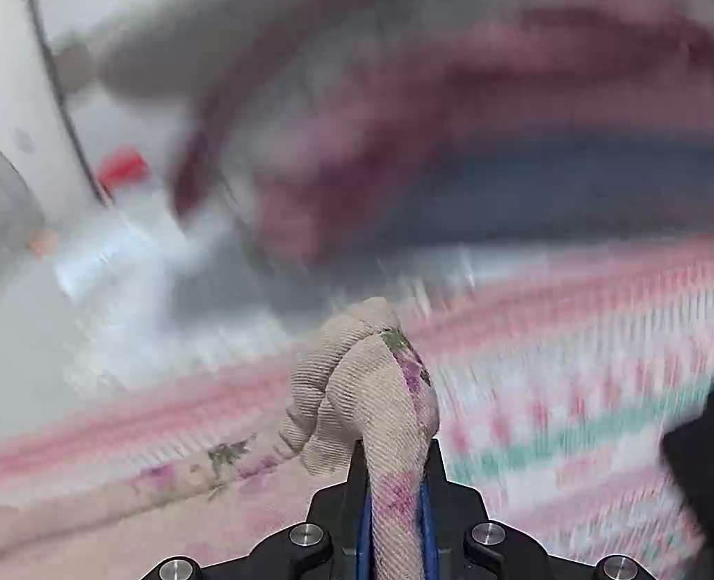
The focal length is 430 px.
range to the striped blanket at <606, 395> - 24.8 centimeters
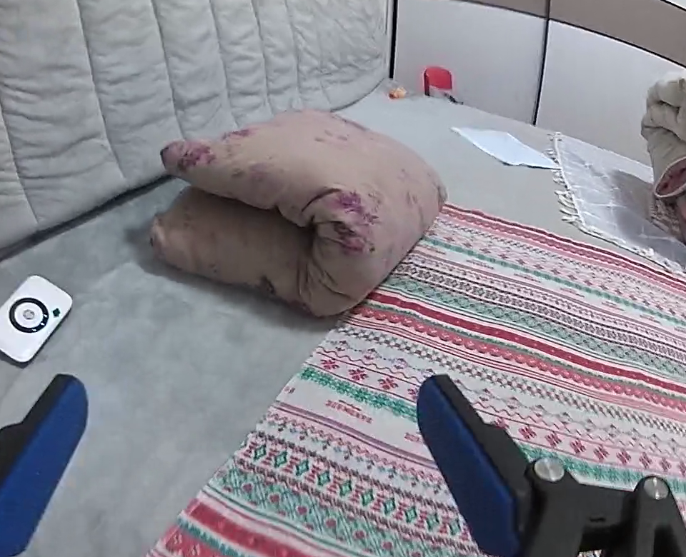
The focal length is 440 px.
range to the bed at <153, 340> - 38.4 centimeters
